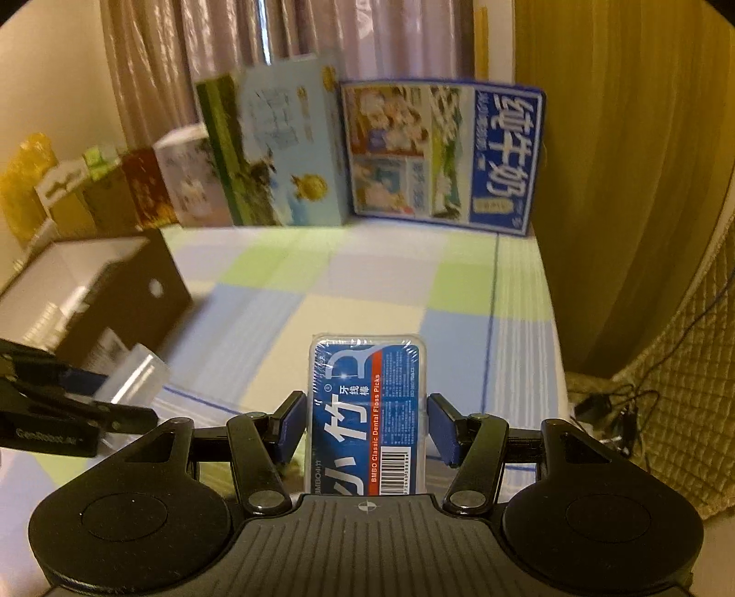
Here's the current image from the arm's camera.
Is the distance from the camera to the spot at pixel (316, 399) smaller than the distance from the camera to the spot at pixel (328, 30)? yep
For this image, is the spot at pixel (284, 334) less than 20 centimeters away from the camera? nope
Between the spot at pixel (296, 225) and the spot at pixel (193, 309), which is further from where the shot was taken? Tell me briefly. The spot at pixel (296, 225) is farther.
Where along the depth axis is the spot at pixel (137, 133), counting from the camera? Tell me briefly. Maybe 144 centimeters.
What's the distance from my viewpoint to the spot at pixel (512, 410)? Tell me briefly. I'd estimate 28 centimeters.
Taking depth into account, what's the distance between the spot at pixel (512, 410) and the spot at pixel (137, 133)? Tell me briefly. About 217 centimeters apart.
